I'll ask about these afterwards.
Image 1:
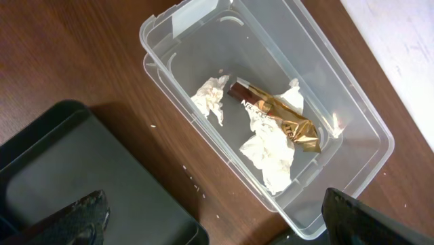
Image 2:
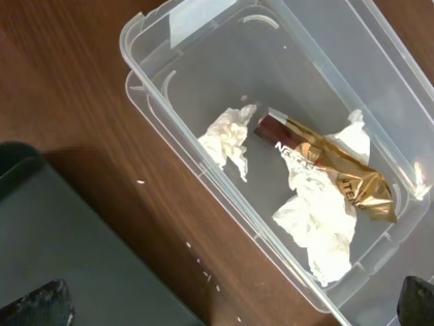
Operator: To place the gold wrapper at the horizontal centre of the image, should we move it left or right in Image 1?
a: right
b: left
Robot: b: left
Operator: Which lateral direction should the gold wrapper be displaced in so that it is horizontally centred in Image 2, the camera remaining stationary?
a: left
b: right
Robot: a: left
